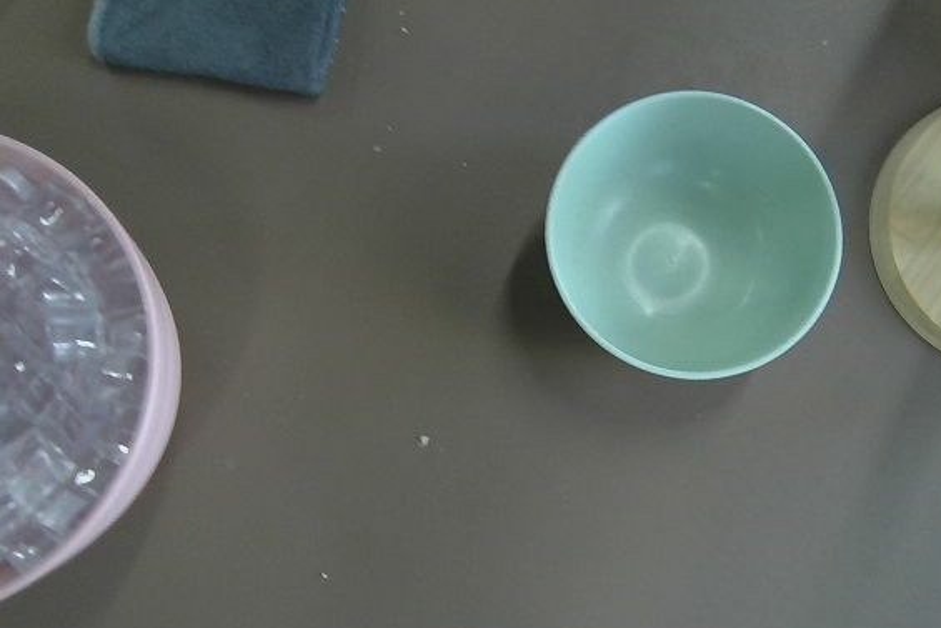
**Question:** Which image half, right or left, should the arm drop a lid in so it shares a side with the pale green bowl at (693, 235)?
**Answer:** right

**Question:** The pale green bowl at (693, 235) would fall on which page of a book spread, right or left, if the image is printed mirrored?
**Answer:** left

